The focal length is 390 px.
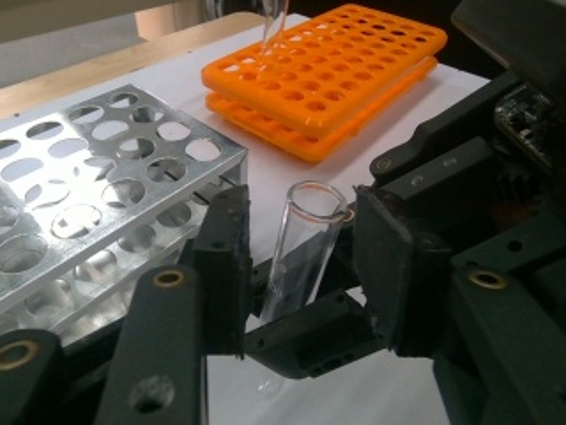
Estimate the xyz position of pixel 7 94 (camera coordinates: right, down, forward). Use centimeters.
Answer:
(-29.3, -12.6, 39.2)

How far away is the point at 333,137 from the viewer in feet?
0.971

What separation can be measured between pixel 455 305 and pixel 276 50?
320 millimetres

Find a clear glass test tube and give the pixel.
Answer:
(299, 247)

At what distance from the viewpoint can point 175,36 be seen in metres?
0.524

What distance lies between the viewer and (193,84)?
391 mm

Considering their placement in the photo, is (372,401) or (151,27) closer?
(372,401)

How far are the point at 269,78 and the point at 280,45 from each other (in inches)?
1.92

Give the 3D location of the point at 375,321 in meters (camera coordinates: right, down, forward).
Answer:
(0.024, 0.029, 0.103)

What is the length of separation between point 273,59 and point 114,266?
0.767 feet

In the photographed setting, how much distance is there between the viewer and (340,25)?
1.314 feet

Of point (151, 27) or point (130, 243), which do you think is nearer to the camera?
point (130, 243)

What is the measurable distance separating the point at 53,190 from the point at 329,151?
194 millimetres

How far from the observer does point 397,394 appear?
0.188m

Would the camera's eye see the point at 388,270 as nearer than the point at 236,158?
Yes

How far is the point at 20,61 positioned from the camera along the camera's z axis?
1.842 m

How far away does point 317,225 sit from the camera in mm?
96

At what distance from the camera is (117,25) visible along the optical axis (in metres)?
2.217
